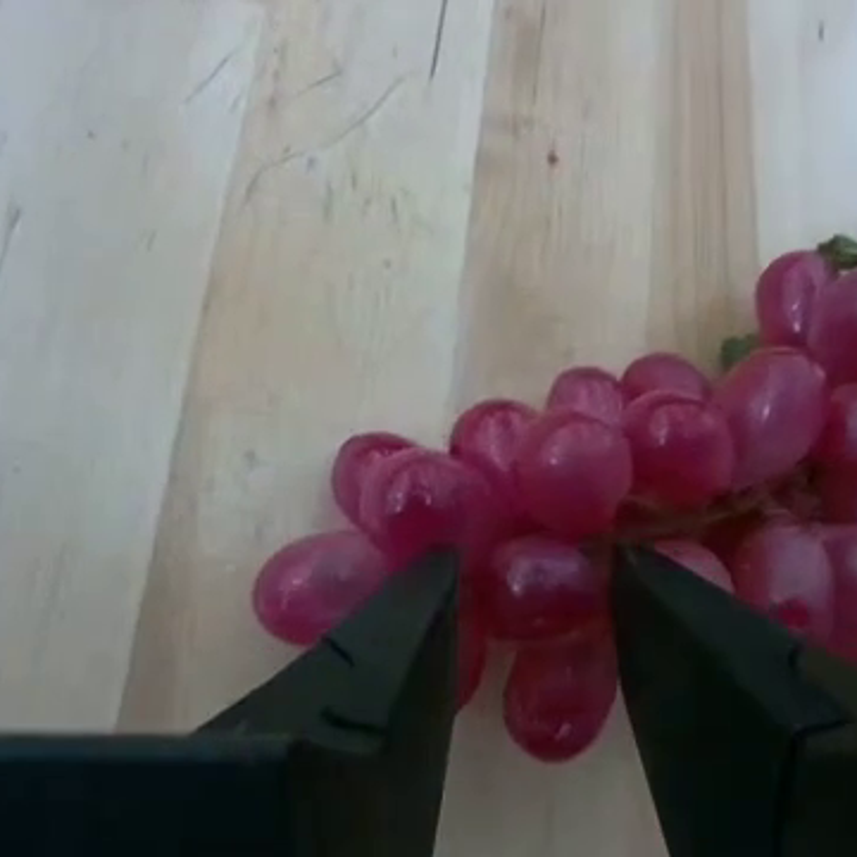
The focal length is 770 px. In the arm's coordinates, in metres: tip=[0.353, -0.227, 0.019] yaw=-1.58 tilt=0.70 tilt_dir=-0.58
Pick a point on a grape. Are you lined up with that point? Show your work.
Grape: pixel (541, 589)
Going straight down, the gripper lands at: (542, 570)
Gap right in the picture ≈ -0.002 m
Gap up in the picture ≈ -0.003 m
Picture right, in the arm's axes = (cos(yaw), sin(yaw)) = (cos(-1.58), sin(-1.58)) = (-0.009, -1.000)
Picture up, in the arm's axes = (-sin(yaw), cos(yaw)) = (1.000, -0.009)
Move = gap right × picture right + gap up × picture up = -0.002 × (-0.009, -1.000) + (-0.003) × (1.000, -0.009) = (-0.003, 0.002) m
New position = tip + move = (0.353, -0.227) + (-0.003, 0.002) = (0.350, -0.225) m
Length of the move = √((-0.003)² + 0.002²) = 0.004 m
Lined up (within 0.02 m)? 0.004 < 0.02, so yes
